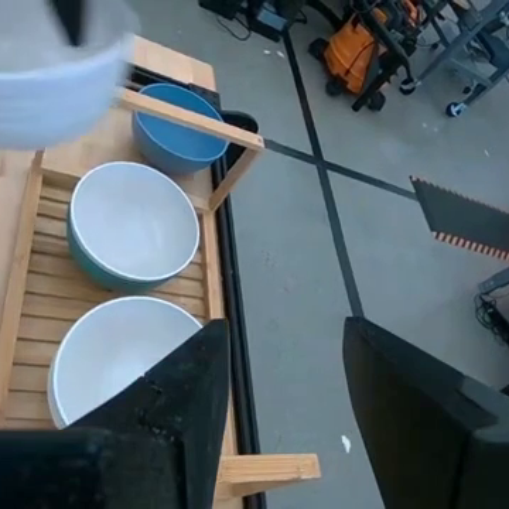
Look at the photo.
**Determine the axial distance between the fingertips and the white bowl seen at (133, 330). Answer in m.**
0.317 m.

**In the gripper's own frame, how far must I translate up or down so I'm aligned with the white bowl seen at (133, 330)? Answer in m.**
0.179 m down.

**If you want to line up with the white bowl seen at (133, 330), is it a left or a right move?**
Left.

